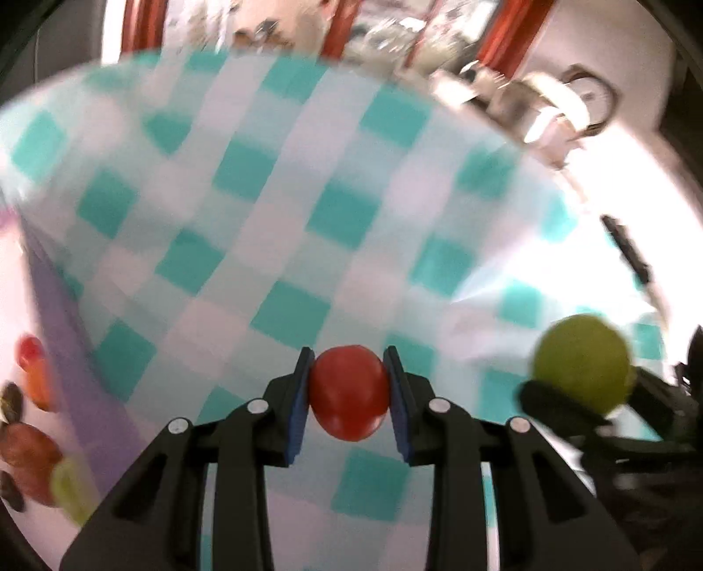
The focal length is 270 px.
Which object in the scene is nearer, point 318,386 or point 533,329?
point 318,386

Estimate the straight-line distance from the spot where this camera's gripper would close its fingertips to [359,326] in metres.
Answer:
0.09

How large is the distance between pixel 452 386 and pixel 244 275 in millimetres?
202

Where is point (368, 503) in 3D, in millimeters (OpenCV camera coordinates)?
(13, 147, 144)

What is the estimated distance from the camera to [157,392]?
141 millimetres

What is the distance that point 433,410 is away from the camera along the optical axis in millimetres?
75

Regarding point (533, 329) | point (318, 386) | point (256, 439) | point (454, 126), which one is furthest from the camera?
point (533, 329)

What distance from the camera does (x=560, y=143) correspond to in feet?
1.73

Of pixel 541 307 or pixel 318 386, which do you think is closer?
pixel 318 386

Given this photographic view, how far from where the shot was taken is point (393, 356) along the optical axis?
10.9 centimetres

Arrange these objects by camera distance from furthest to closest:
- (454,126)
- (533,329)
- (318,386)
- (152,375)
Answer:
(533,329) → (454,126) → (152,375) → (318,386)

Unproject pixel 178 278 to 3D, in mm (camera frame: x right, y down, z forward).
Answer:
(-141, -9, 190)

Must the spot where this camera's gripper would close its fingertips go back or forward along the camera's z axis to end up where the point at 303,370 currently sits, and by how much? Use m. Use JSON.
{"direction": "back", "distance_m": 0.031}

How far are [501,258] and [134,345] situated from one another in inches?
13.31

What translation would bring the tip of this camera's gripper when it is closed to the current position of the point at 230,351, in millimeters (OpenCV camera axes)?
(-85, 10, 46)

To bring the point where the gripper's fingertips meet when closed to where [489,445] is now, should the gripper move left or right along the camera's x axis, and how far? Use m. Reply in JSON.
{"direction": "right", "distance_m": 0.042}

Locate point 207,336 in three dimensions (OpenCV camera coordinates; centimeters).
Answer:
(-10.4, 3.4, 17.6)

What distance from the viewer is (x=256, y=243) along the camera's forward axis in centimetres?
22.6

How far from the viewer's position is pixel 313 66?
0.19 metres

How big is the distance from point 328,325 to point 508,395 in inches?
7.65

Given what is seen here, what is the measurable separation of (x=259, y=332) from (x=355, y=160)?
0.546 ft

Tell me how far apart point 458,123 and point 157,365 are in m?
0.32

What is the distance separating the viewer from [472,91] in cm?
58.8

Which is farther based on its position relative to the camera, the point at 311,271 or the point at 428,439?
the point at 311,271

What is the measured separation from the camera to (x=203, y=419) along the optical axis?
5.69 inches

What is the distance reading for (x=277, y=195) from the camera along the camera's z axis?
230 millimetres

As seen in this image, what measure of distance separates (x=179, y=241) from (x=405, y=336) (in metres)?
0.21
